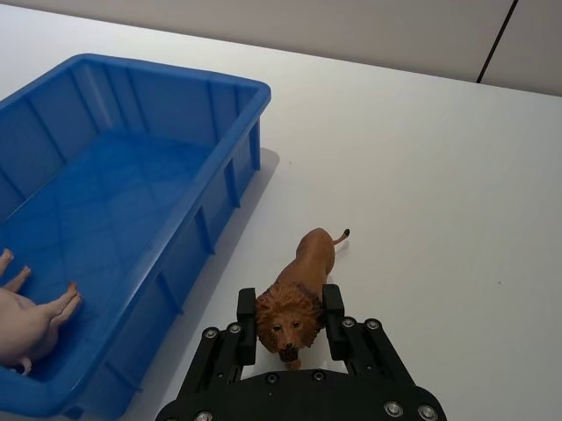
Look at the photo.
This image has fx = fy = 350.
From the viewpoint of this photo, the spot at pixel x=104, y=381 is 15.1 centimeters away.
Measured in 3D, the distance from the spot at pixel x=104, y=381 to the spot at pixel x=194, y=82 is 21.7 centimeters.
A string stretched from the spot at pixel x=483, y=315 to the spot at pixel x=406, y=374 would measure 13.2 centimeters.
